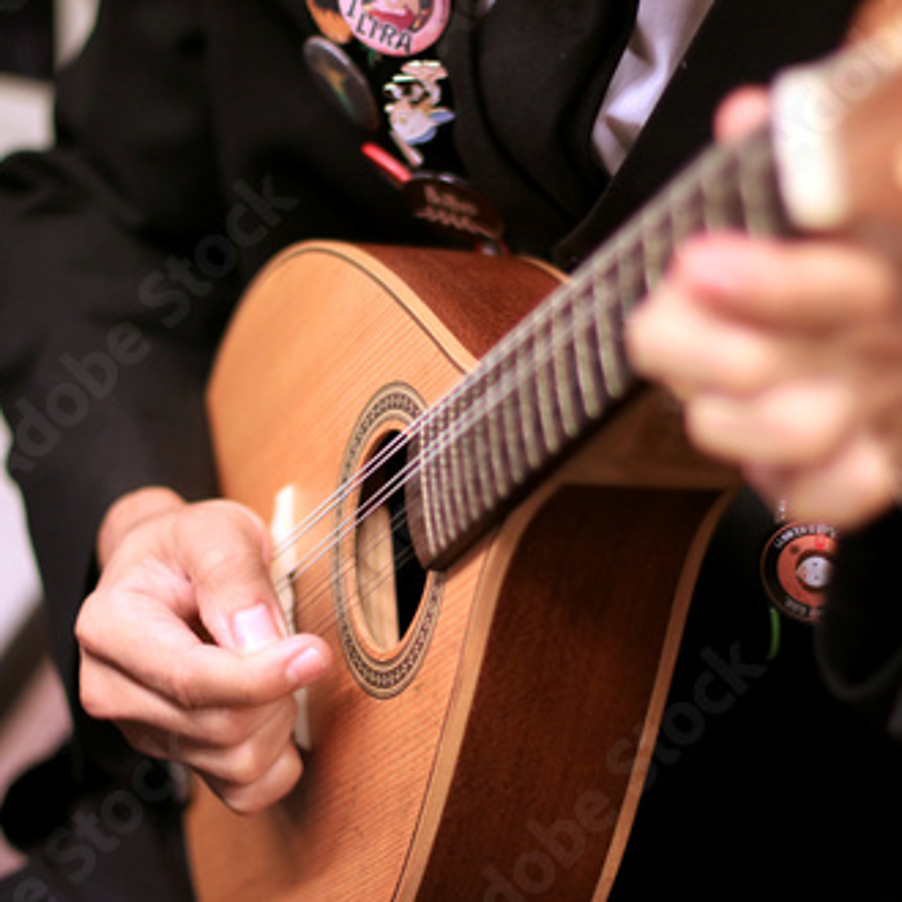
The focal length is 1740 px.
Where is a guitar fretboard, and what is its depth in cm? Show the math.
Location: (567, 356)
Endpoints: (414, 542), (763, 132)
Apparent span = sqrt((763 - 414)^2 + (542 - 132)^2) = 538 px
Actual span: about 13.0 cm
Depth = focal length * actual span / apparent span = 1740 * 13.0 / 538 = 42.0 cm
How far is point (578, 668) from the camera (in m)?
0.48
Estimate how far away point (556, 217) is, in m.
0.57
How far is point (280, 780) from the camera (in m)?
0.54
